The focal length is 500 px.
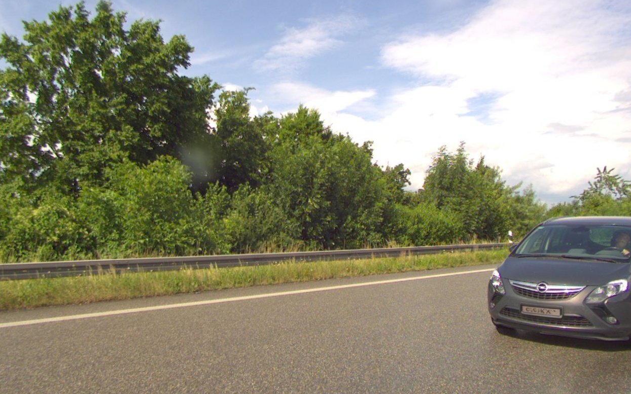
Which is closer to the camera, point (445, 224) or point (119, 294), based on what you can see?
point (119, 294)

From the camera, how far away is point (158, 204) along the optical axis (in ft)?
47.9

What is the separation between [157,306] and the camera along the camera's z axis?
882 cm

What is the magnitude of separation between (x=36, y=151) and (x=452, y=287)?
1754 cm

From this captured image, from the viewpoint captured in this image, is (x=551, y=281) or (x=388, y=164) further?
(x=388, y=164)

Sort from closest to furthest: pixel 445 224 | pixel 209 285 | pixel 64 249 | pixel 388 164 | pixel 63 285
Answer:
1. pixel 63 285
2. pixel 209 285
3. pixel 64 249
4. pixel 445 224
5. pixel 388 164

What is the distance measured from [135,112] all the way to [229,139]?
5.18 m

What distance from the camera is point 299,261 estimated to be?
14.1m

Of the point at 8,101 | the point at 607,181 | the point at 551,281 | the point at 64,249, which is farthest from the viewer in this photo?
the point at 607,181

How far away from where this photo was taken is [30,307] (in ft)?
27.4

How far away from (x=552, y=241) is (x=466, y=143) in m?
22.0

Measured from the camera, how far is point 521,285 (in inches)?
271

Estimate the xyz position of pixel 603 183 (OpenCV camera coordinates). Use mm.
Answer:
(34666, -1429, 66208)

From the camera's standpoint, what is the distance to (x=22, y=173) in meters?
18.8

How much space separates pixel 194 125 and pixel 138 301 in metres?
12.9

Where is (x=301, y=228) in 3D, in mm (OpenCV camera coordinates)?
(-551, 1163, 19088)

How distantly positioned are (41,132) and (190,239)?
31.6 ft

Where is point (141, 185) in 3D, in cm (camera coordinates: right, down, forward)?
(-475, -31, 1335)

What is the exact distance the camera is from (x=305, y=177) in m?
19.6

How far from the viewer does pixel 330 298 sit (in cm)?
1017

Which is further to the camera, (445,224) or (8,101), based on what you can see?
(445,224)

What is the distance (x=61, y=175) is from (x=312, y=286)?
11501mm

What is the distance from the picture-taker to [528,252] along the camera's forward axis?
7.66 meters
